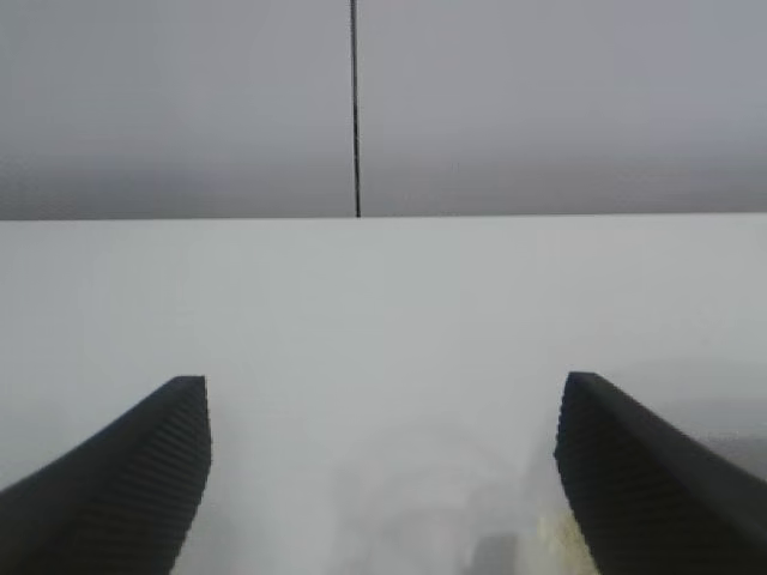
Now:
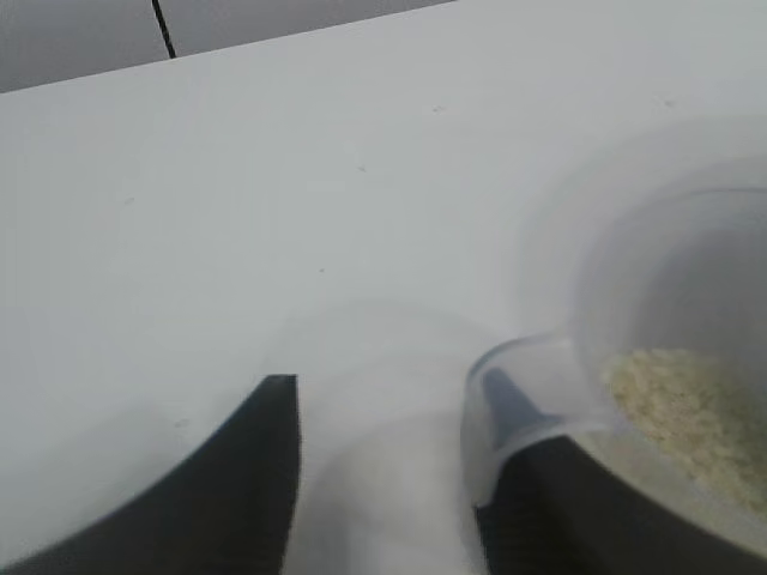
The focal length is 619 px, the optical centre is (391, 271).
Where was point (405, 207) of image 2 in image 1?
[488, 366]
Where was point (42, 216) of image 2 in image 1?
[257, 312]
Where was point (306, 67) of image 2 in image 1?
[450, 241]
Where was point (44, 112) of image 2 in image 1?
[273, 237]
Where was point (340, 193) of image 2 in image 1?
[447, 344]
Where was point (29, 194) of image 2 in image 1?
[252, 295]
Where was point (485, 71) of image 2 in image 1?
[580, 274]
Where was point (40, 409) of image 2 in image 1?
[232, 438]
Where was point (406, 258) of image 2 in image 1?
[477, 403]
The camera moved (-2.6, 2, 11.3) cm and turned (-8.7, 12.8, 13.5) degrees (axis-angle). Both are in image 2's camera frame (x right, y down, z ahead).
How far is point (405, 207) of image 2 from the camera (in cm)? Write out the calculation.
In image 1: (488, 366)
Lens distortion: small
With the camera's turn undone = (488, 366) rotated by (8.7, -12.8, -13.5) degrees = (358, 263)
Parallax in y = 263 − 207 = 56 px
Pixels from centre = 263 − 271 = -8 px
Depth = (focal length × move down − pixels from centre × move ahead) / parallax = (619 × 2 − (-8) × 11.3) / 56 = (1238 − (-90.4)) / 56 = 1328.4 / 56 = 23.7 cm
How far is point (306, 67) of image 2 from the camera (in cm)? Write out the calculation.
In image 1: (450, 241)
Lens distortion: small
With the camera's turn undone = (450, 241) rotated by (8.7, -12.8, -13.5) degrees = (292, 149)
Parallax in y = 149 − 67 = 82 px
Pixels from centre = 149 − 271 = -122 px
Depth = (focal length × move down − pixels from centre × move ahead) / parallax = (619 × 2 − (-122) × 11.3) / 82 = (1238 − (-1378.6)) / 82 = 2616.6 / 82 = 31.9 cm
